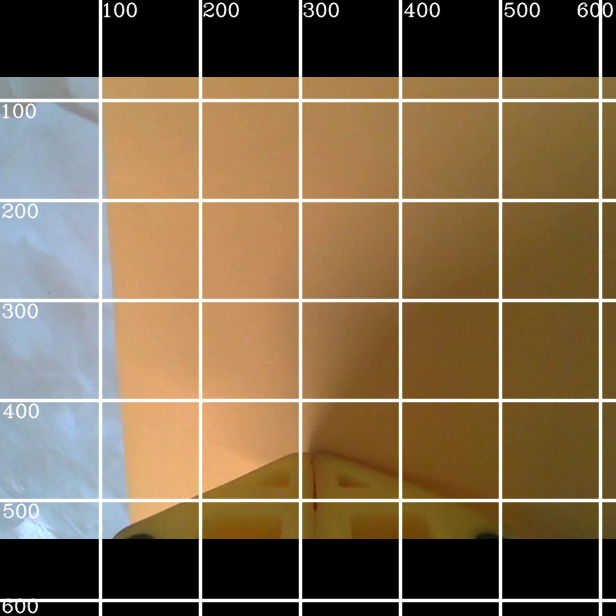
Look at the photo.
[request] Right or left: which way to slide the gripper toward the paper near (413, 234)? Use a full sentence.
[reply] To bring the tool in line with the paper near (413, 234), nudge it right.
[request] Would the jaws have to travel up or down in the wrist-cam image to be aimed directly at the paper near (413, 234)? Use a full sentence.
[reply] To point straight at the paper near (413, 234), the robot's hand shifts in its camera picture up.
